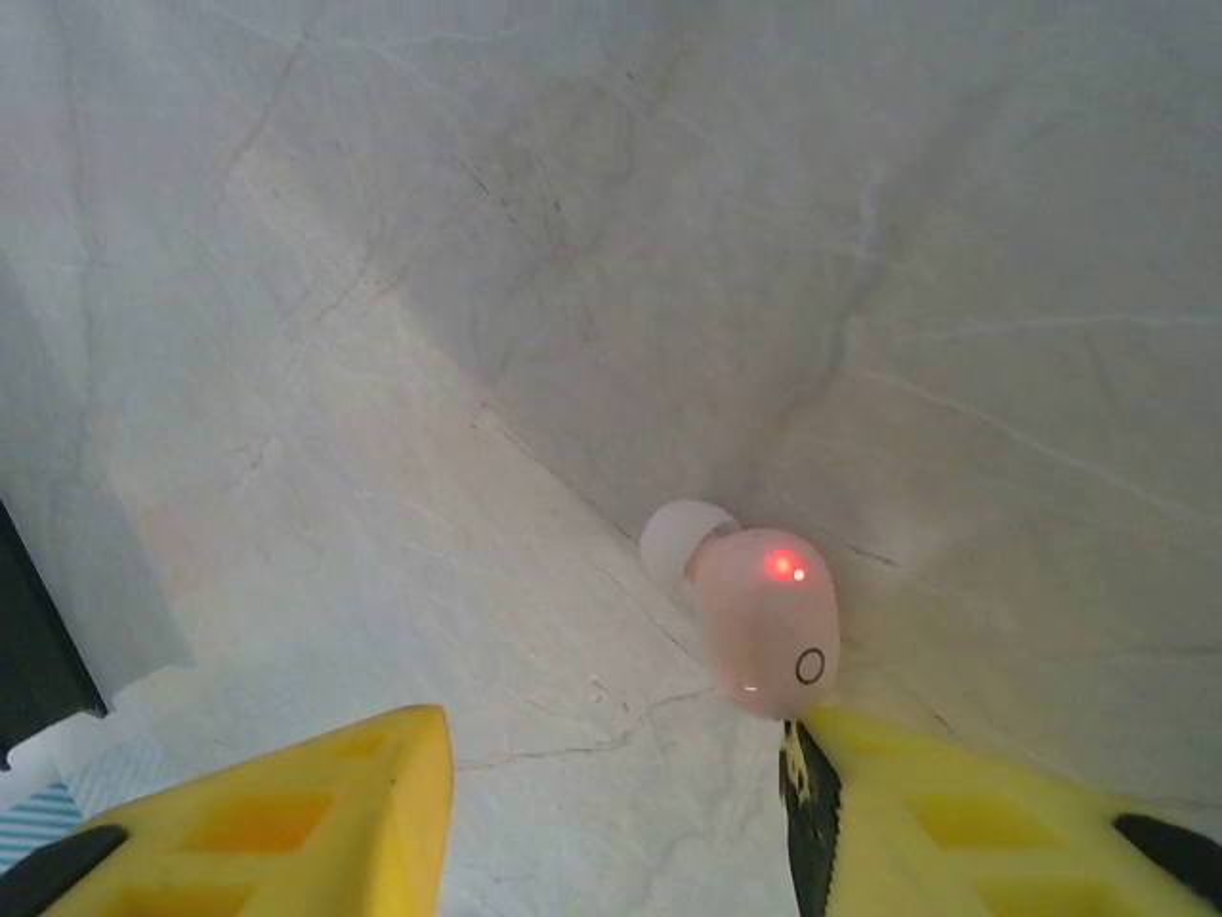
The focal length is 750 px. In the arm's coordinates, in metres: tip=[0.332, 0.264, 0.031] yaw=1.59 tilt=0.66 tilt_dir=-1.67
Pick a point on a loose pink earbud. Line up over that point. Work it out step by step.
Loose pink earbud: pixel (766, 608)
Where the gripper would land: (694, 666)
Gap right in the image: about 0.014 m
Gap up in the image: about 0.020 m
Image right, in the arm's axes = (cos(yaw), sin(yaw)) = (cos(1.59), sin(1.59)) = (-0.019, 1.000)
Image up, in the arm's axes = (-sin(yaw), cos(yaw)) = (-1.000, -0.019)
Move = gap right * image right + gap up * image up = 0.014 * (-0.019, 1.000) + 0.020 * (-1.000, -0.019) = (-0.020, 0.014) m
Target = tip + move = (0.332, 0.264) + (-0.020, 0.014) = (0.312, 0.278) m
Distance to move = sqrt((-0.020)^2 + 0.014^2) = 0.024 m
Already lined up (within 0.02 m)? 0.024 >= 0.02, so no
